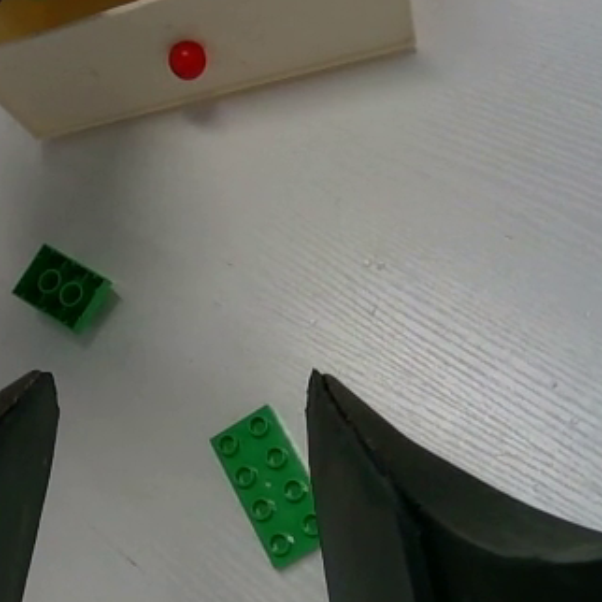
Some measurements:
**Question:** quick one: gripper goes right, does it move away from the green lego @ column 255, row 451?
A: Yes
B: No
**Answer:** B

**Question:** where is the round red knob @ column 187, row 55 relative to the green lego @ column 255, row 451 in camera left/right, up/down, forward/back terms?
A: 3.1 cm to the left, 19.1 cm up, 3.9 cm forward
B: 3.1 cm to the right, 19.1 cm up, 3.9 cm forward
C: 3.1 cm to the left, 19.1 cm down, 3.9 cm forward
D: 3.1 cm to the right, 19.1 cm down, 3.9 cm forward
**Answer:** A

